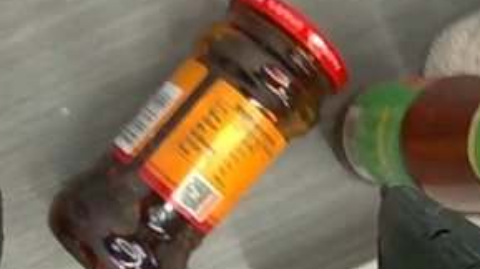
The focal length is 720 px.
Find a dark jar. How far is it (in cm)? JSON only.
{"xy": [138, 210], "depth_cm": 28.9}
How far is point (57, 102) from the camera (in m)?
0.346
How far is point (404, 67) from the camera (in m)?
0.371
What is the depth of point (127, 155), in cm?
29.9
